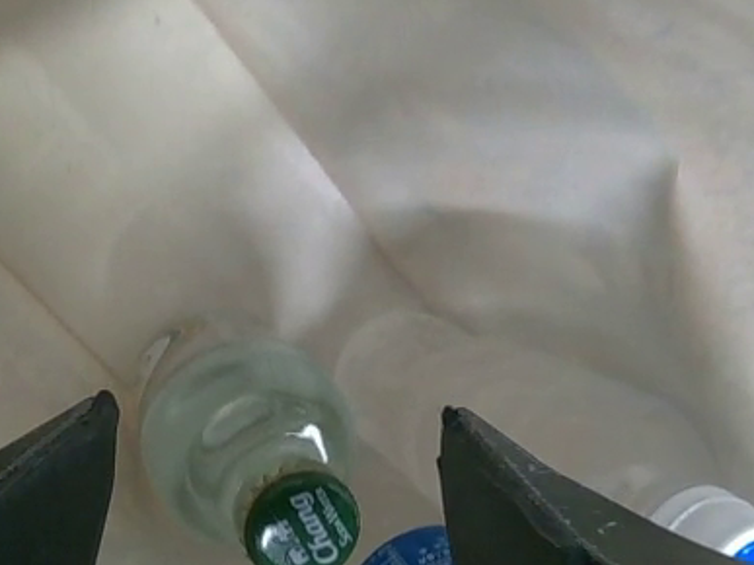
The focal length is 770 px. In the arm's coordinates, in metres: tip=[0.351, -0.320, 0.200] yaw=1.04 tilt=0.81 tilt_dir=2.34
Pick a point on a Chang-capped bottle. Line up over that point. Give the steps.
Chang-capped bottle: pixel (246, 425)
Where the gripper would land: (220, 363)
Offset right in the picture ≈ 0.003 m
Offset up in the picture ≈ -0.012 m
Picture right, in the arm's axes = (cos(yaw), sin(yaw)) = (cos(1.04), sin(1.04)) = (0.506, 0.862)
Picture up, in the arm's axes = (-sin(yaw), cos(yaw)) = (-0.862, 0.506)
Move = offset right × picture right + offset up × picture up = 0.003 × (0.506, 0.862) + (-0.012) × (-0.862, 0.506) = (0.012, -0.003) m
New position = tip + move = (0.351, -0.320) + (0.012, -0.003) = (0.363, -0.323) m
Length of the move = √(0.012² + (-0.003)²) = 0.012 m
Lined up to begin with (within 0.02 m)? 0.012 < 0.02, so yes
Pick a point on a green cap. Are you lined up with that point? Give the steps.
Green cap: pixel (302, 523)
Where the gripper would land: (220, 363)
Offset right in the picture ≈ 0.010 m
Offset up in the picture ≈ -0.028 m
Picture right, in the arm's axes = (cos(yaw), sin(yaw)) = (cos(1.04), sin(1.04)) = (0.506, 0.862)
Picture up, in the arm's axes = (-sin(yaw), cos(yaw)) = (-0.862, 0.506)
Move = offset right × picture right + offset up × picture up = 0.010 × (0.506, 0.862) + (-0.028) × (-0.862, 0.506) = (0.029, -0.006) m
New position = tip + move = (0.351, -0.320) + (0.029, -0.006) = (0.380, -0.326) m
Length of the move = √(0.029² + (-0.006)²) = 0.030 m
Lined up (within 0.02 m)? 0.030 ≥ 0.02, so no
